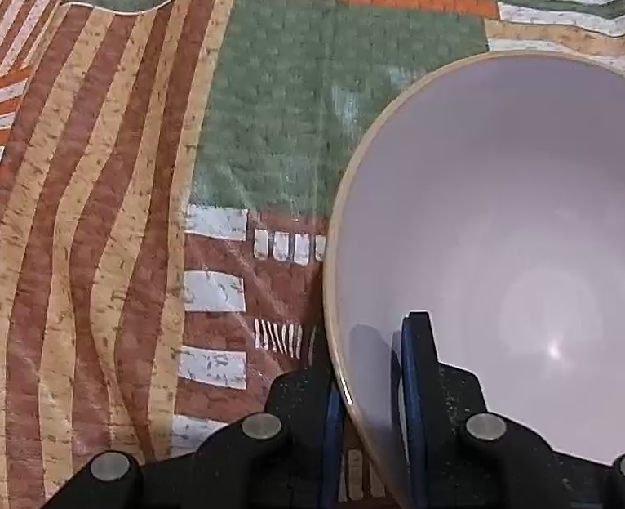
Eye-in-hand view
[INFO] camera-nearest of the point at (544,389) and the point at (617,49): The point at (544,389)
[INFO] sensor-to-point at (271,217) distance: 16 cm
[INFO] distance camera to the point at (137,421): 13 cm
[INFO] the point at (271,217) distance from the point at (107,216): 6 cm
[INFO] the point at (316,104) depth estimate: 17 cm
